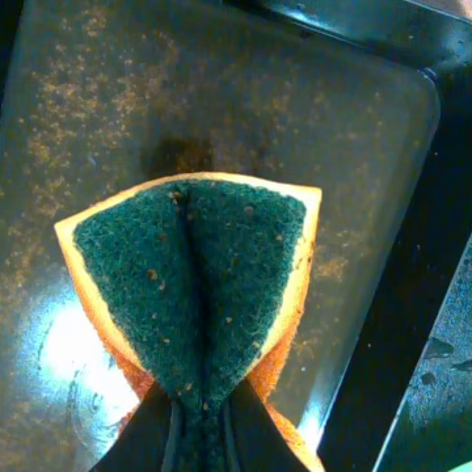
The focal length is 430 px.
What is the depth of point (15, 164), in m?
0.171
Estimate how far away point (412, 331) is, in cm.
16.3
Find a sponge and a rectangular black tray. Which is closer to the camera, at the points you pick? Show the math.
Sponge: at (189, 251), depth ≈ 8.8 cm
Rectangular black tray: at (420, 38), depth ≈ 15.6 cm
Depths: 8.8 < 15.6
Closer to the camera: sponge
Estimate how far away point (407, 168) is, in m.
0.182
